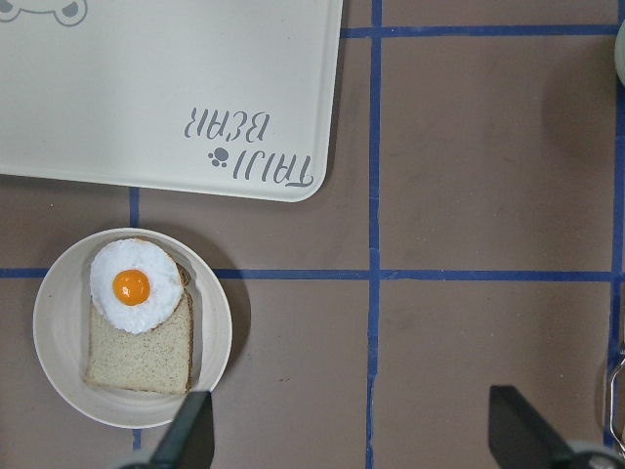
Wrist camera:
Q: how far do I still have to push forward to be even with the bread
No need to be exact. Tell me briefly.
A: Around 28 cm forward.
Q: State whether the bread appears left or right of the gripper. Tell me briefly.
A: I'm going with left.
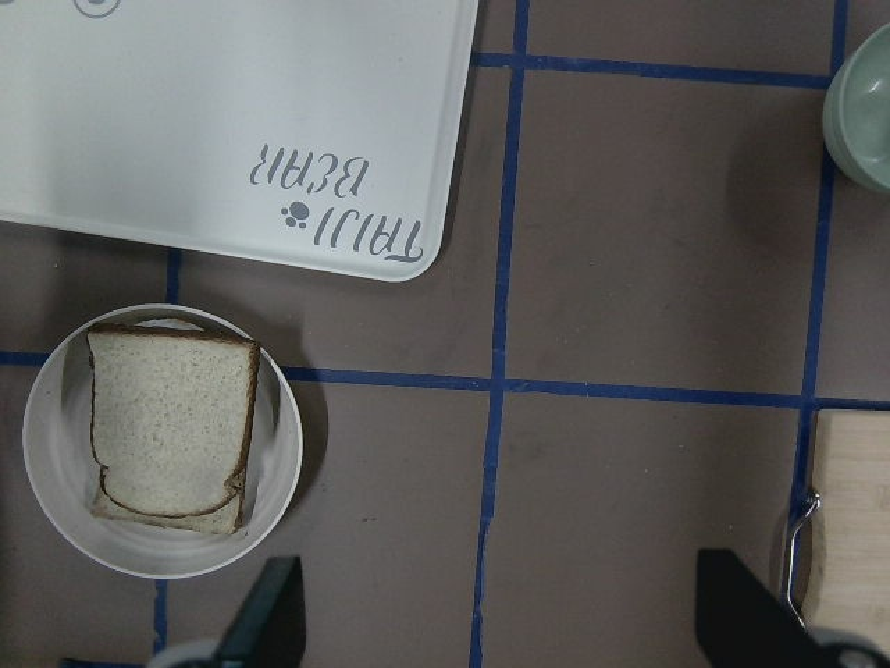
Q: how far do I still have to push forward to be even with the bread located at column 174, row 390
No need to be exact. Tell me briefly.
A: Around 28 cm forward.
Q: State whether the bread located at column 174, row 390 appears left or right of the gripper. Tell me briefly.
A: I'm going with left.
